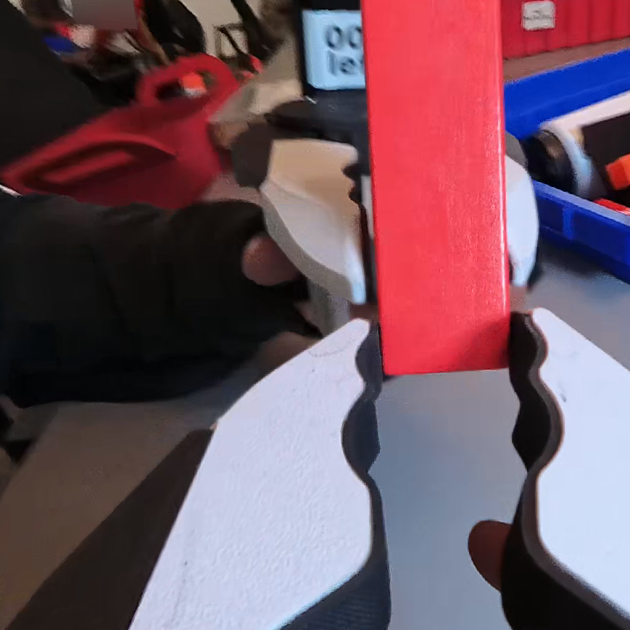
**Work out how far the spot at x=417, y=165 is from the spot at x=276, y=564. I need it in cm.**
The distance is about 8.7 centimetres.

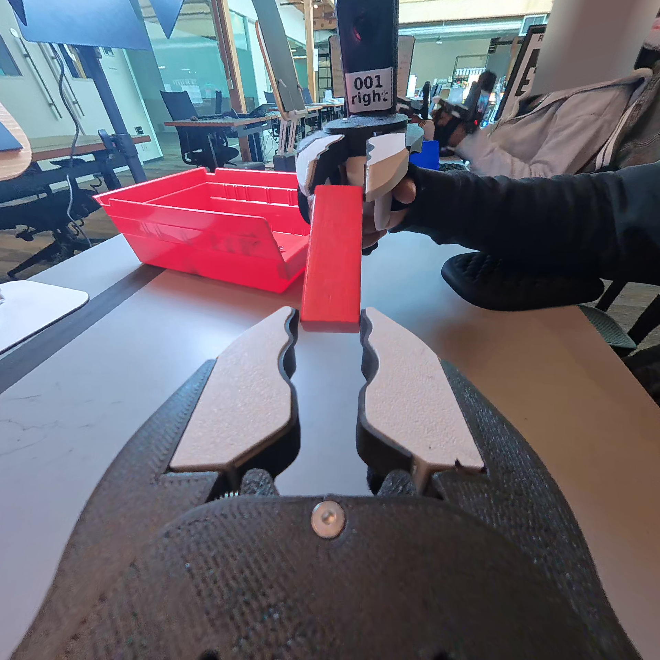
**Work out how far the spot at x=134, y=397 is from the spot at x=343, y=334. I need it in cm.**
The distance is about 20.5 centimetres.

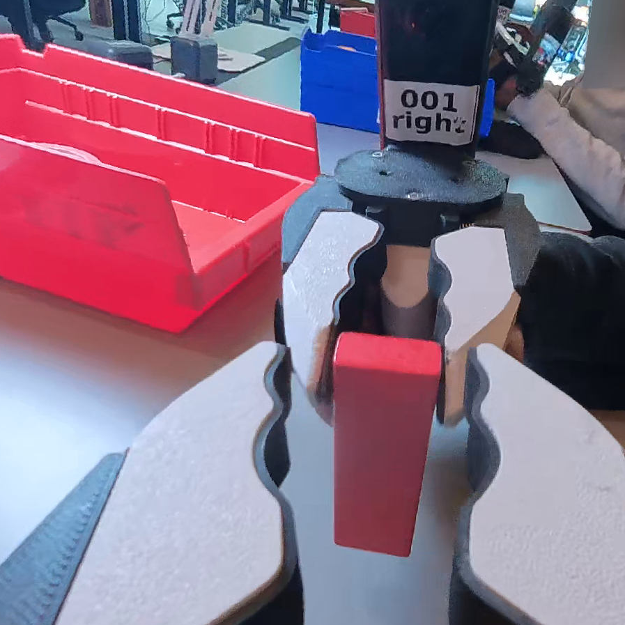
**Work out how far the spot at x=400, y=477 is from the spot at x=170, y=17. I need it in cm.**
The distance is about 561.7 centimetres.

